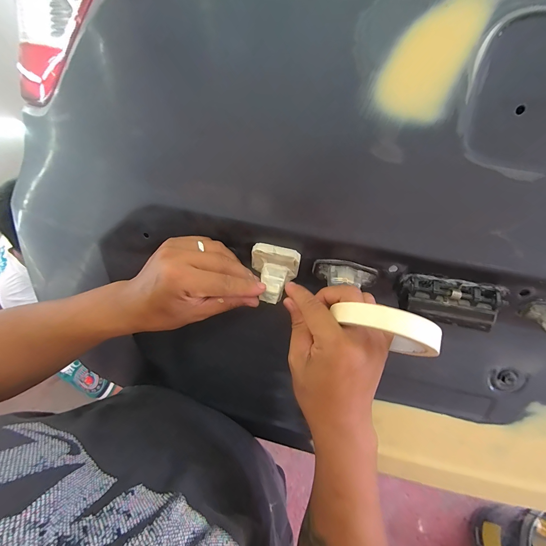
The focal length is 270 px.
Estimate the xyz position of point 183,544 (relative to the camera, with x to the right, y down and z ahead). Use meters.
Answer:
(-0.063, 0.193, 0.190)

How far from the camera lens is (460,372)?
32.9 cm

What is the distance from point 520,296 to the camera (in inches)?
10.78

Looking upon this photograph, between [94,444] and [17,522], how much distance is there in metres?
0.089

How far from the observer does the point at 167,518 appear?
0.201 meters

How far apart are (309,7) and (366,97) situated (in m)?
0.089

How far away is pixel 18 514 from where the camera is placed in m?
0.167

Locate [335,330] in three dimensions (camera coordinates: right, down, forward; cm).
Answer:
(5.2, 4.8, 22.3)

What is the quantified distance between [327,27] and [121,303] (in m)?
0.309

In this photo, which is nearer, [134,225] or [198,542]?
[198,542]

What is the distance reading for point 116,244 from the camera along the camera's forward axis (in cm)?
32.2

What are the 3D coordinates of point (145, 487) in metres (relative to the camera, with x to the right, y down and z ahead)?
(-0.109, 0.182, 0.228)

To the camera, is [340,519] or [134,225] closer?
[340,519]

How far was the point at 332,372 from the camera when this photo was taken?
0.221m

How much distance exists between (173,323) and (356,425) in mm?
197

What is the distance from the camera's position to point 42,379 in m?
0.320

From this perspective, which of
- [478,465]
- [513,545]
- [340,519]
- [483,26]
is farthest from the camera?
[513,545]

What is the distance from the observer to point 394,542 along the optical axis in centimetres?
107.6

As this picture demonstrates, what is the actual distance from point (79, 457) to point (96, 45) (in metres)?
0.381

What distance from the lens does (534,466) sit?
33.9 centimetres

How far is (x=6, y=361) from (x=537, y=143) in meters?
0.521

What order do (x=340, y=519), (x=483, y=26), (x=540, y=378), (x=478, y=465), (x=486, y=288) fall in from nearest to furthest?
(x=483, y=26)
(x=340, y=519)
(x=486, y=288)
(x=540, y=378)
(x=478, y=465)

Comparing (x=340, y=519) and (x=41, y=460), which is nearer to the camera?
(x=41, y=460)
